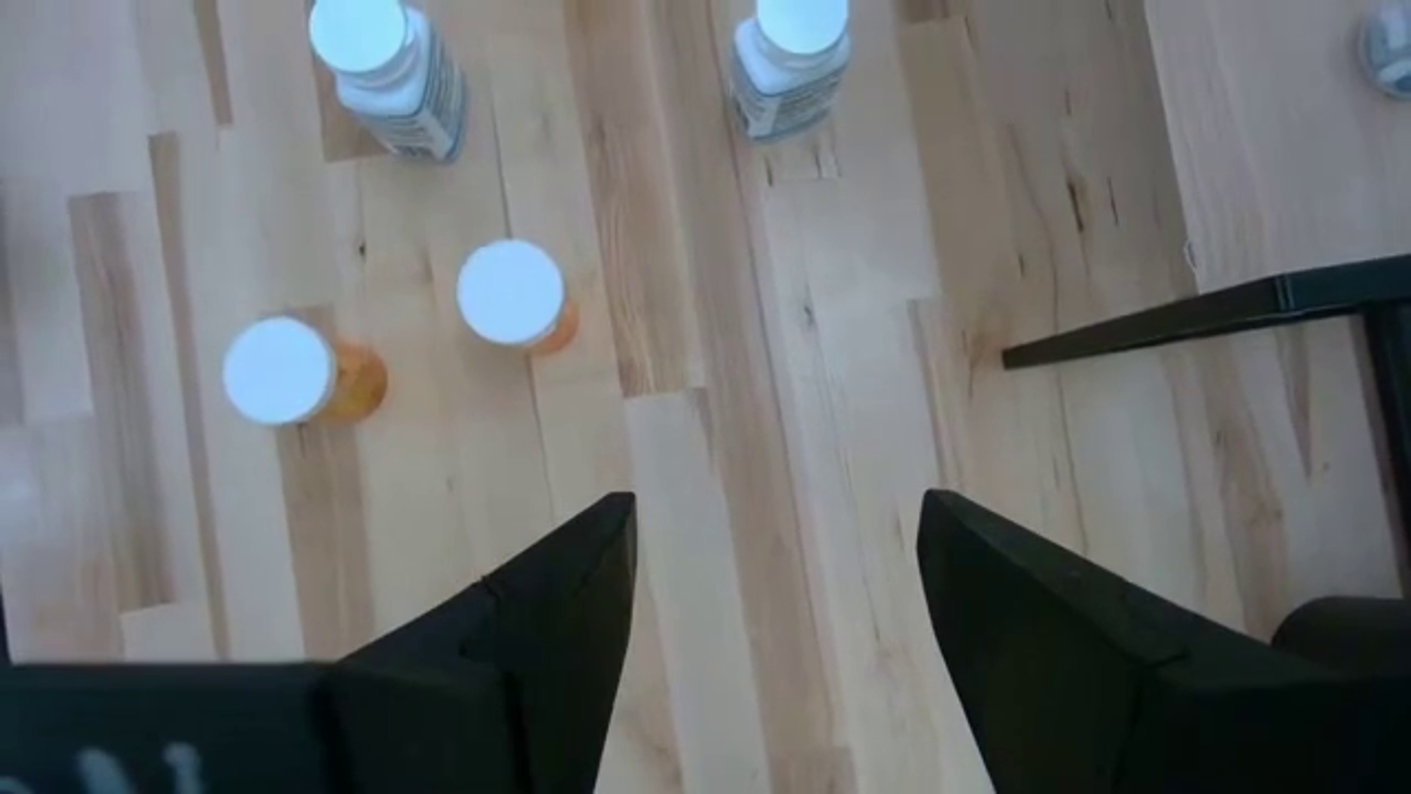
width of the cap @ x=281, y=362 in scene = 4.7 cm
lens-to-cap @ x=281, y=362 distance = 29.8 cm
